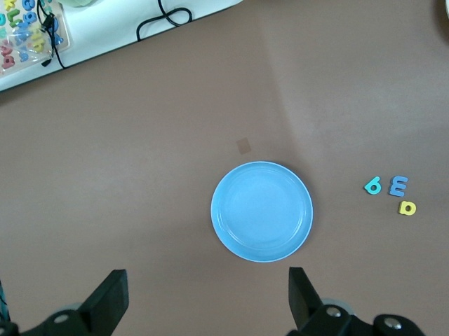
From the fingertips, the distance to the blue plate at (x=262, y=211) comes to 390 millimeters.
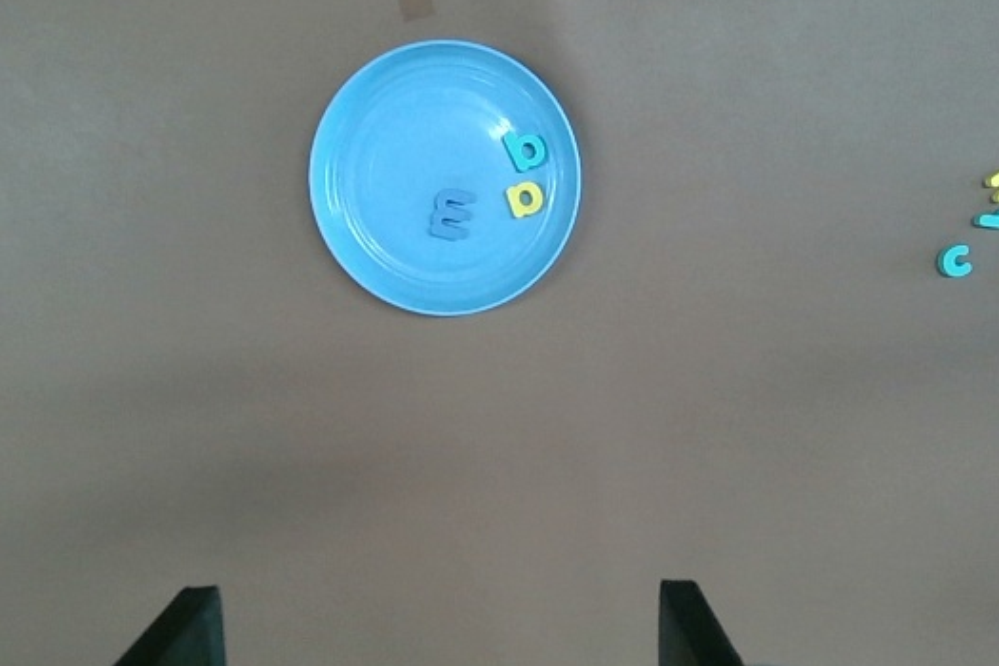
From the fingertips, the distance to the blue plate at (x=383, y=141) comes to 435 millimeters.
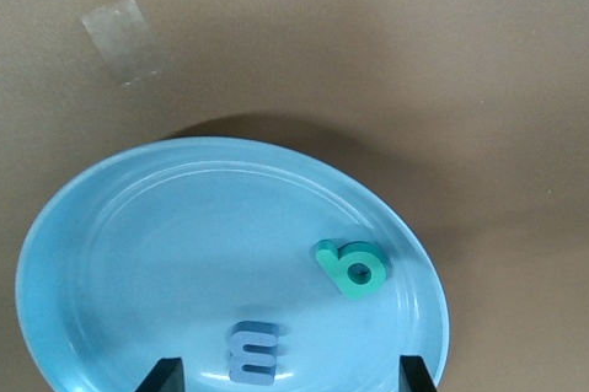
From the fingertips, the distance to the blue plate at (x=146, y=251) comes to 98 millimeters.
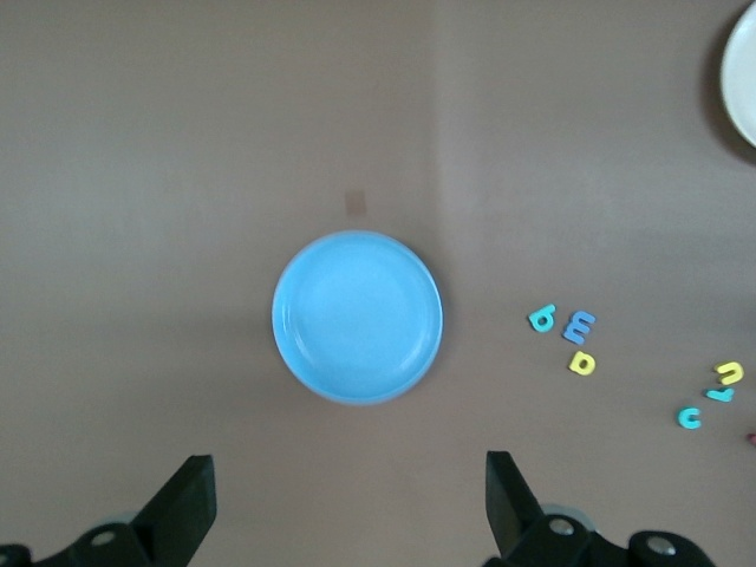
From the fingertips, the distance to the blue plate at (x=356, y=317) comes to 385 millimeters.
